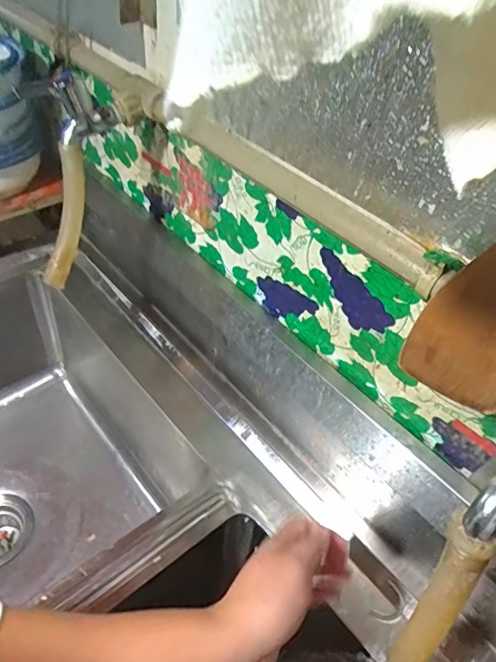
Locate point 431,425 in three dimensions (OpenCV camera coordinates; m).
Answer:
(0.168, 0.086, 0.461)

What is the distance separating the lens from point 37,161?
819mm

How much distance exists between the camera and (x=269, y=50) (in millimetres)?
117

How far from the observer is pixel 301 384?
542 mm

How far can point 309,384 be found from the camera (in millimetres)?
534

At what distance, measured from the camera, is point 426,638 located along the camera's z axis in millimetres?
350

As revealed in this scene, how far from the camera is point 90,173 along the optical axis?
79.1cm

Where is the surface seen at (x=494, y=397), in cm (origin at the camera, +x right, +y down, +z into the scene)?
(16.5, 4.5, 33.6)

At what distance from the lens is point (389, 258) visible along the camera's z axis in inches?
14.72

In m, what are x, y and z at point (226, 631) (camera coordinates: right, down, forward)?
(-0.013, 0.189, 0.315)

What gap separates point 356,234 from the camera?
1.286 feet

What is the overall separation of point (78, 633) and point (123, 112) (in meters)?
0.472

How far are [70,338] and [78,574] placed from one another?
47.4 cm

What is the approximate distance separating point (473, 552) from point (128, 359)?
0.856 m

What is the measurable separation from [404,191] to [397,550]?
357mm

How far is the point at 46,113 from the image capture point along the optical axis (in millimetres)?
769

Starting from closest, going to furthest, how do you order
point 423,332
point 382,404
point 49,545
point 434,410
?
point 423,332, point 434,410, point 382,404, point 49,545

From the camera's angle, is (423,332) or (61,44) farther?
(61,44)

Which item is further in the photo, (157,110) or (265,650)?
(157,110)

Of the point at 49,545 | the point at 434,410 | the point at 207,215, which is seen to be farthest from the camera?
the point at 49,545

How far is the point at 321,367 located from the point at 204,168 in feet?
0.847

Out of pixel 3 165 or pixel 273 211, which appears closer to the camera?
pixel 273 211

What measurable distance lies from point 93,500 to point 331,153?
1.935ft
